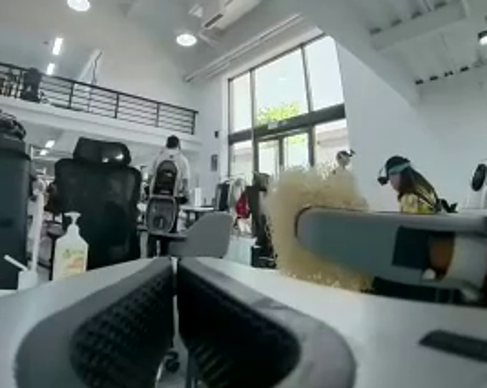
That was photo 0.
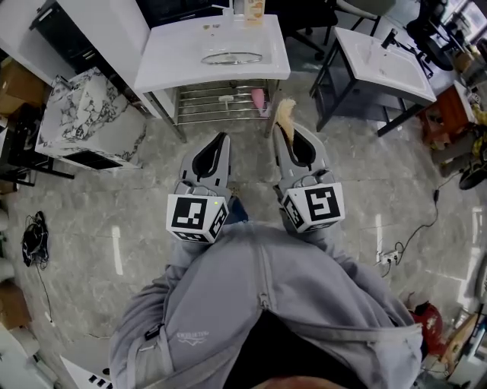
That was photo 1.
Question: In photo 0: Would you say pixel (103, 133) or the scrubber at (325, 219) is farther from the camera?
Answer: pixel (103, 133)

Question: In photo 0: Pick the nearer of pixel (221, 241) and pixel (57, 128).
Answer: pixel (221, 241)

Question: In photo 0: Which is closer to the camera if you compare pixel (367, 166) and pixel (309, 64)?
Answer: pixel (367, 166)

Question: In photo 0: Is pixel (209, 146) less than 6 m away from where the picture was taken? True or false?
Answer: false

